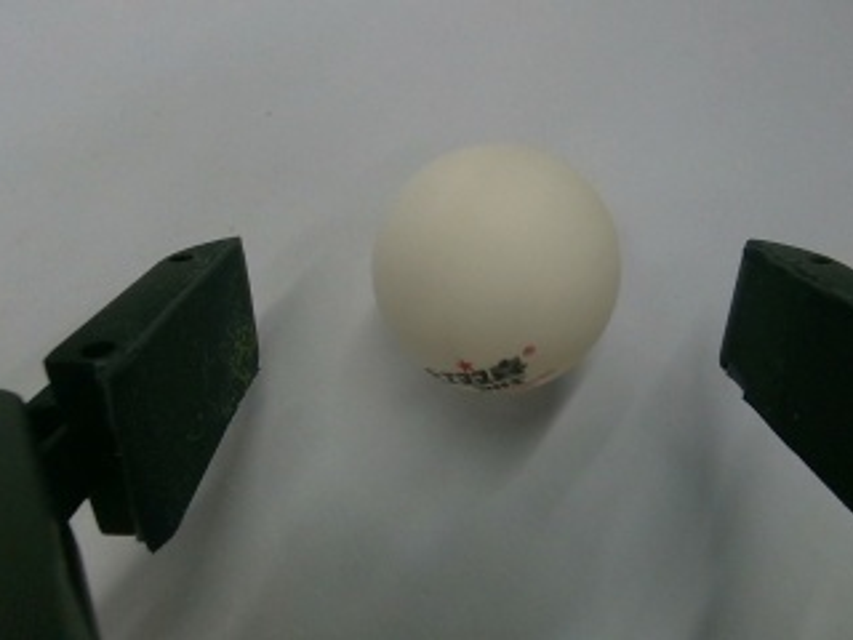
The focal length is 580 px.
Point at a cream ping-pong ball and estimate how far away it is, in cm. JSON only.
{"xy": [497, 262], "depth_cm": 7.7}
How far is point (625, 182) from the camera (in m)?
0.130
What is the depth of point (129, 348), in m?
0.065
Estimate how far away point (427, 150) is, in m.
0.124
